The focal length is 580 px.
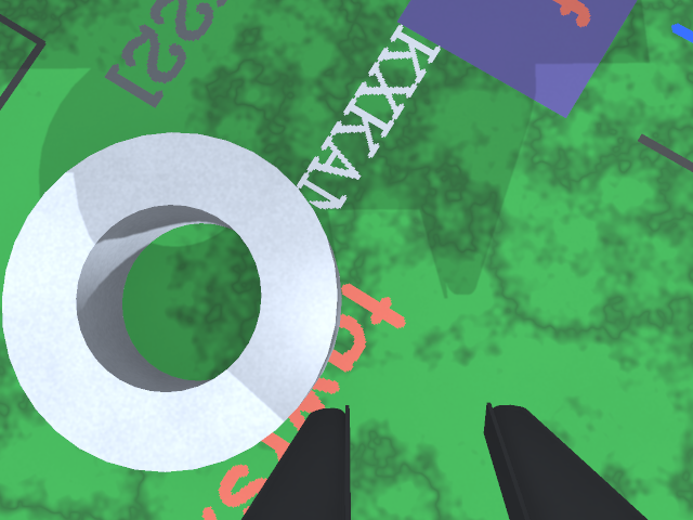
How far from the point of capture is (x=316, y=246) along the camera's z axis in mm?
99

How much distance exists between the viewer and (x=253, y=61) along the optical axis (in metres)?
0.123

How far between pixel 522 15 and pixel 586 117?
2.6 cm

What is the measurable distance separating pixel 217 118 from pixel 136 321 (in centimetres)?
4.5

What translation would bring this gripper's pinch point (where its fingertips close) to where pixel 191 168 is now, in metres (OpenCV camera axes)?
(-0.039, -0.042, 0.005)

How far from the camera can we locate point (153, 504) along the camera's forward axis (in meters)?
0.114

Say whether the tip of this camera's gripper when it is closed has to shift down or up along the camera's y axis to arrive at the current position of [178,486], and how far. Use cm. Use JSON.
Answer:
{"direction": "down", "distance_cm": 1.8}

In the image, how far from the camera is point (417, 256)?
11.7 cm

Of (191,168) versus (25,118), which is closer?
(191,168)

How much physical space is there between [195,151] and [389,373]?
0.184 feet

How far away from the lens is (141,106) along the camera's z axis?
0.122 metres

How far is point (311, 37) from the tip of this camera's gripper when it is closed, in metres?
0.081

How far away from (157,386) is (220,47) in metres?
0.071

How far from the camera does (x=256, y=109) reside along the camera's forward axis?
122 mm

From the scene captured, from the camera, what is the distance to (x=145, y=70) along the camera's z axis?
12.3cm

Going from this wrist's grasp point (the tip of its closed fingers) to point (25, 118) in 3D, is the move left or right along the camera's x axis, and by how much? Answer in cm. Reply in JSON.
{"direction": "left", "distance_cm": 8.0}

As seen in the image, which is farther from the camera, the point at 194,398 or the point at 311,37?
the point at 311,37

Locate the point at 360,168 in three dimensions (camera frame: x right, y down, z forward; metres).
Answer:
(0.003, -0.019, 0.120)

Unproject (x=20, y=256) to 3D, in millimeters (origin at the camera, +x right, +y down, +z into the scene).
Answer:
(-57, -1, 100)

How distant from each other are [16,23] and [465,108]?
0.098 metres

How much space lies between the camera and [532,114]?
12.0 centimetres

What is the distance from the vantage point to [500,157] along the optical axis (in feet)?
0.390

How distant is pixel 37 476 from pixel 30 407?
13mm

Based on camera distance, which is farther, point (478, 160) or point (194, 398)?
point (478, 160)

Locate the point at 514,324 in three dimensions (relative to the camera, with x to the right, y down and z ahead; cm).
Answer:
(3.4, 1.3, 11.5)
